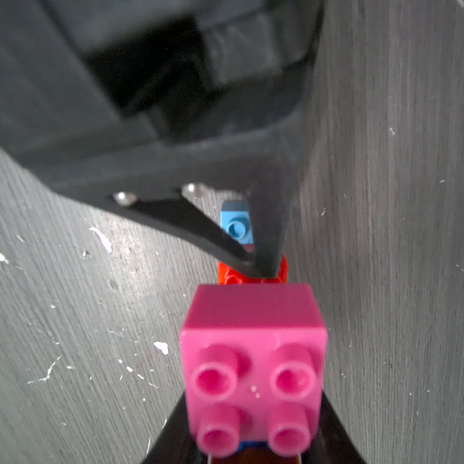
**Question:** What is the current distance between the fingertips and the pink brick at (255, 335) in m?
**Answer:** ~0.049 m.

